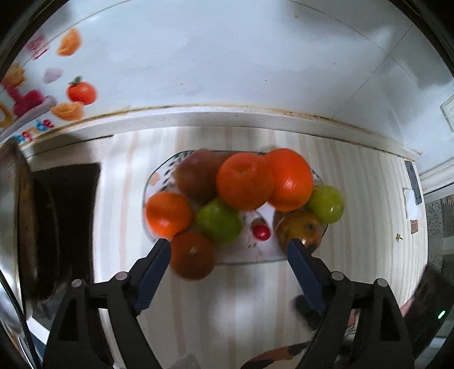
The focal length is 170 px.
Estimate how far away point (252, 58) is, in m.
0.165
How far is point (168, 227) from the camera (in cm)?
18.3
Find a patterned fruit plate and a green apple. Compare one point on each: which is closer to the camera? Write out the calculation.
Patterned fruit plate: pixel (246, 250), depth ~ 23.2 cm
Green apple: pixel (218, 220), depth ~ 19.2 cm
Depths: 19.2 < 23.2
Answer: green apple
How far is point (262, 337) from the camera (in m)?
0.204
